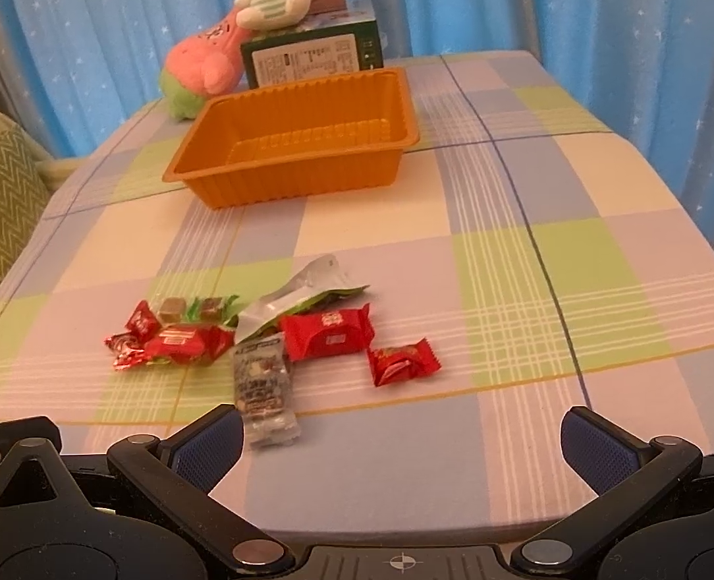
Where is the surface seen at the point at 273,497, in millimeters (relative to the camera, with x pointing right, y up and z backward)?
(-53, -127, -282)

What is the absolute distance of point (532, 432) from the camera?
284mm

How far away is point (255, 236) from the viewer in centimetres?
49.5

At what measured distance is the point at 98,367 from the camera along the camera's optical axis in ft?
1.28

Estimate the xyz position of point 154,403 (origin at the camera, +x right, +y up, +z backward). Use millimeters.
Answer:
(-158, -86, -353)

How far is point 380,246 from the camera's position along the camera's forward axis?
44.9 cm

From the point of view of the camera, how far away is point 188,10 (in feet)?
3.18

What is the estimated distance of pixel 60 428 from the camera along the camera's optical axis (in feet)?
1.13

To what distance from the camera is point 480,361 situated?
334 mm

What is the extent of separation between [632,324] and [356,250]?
0.25 meters

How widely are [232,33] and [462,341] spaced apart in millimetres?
686

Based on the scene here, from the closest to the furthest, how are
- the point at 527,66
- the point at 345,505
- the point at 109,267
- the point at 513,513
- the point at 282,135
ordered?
the point at 513,513, the point at 345,505, the point at 109,267, the point at 282,135, the point at 527,66

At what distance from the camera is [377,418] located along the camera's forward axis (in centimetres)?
31.3

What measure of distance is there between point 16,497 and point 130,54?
1.38 m

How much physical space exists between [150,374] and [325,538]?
0.20 metres

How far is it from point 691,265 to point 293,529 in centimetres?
37.9

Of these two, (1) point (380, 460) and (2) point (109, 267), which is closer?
(1) point (380, 460)

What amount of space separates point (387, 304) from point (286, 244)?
0.14 meters

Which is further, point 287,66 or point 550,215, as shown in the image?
point 287,66

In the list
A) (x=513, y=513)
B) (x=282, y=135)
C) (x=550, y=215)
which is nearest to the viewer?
(x=513, y=513)

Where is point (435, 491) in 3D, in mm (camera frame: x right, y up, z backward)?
(44, -118, -269)

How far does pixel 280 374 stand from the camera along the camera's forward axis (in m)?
0.33

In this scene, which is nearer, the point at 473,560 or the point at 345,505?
the point at 473,560
